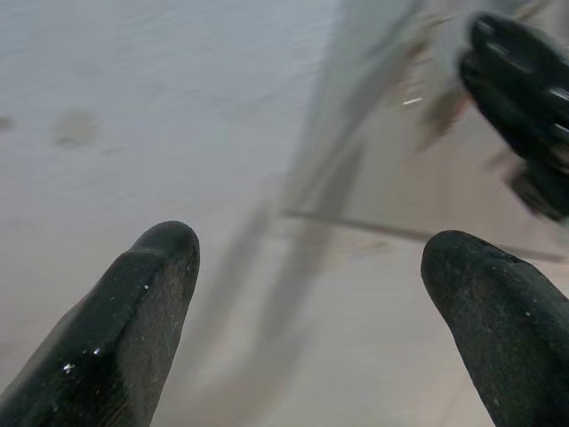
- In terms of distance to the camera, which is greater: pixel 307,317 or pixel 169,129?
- pixel 307,317
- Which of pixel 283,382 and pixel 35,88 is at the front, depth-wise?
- pixel 35,88
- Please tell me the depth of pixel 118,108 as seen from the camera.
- 21.8 cm
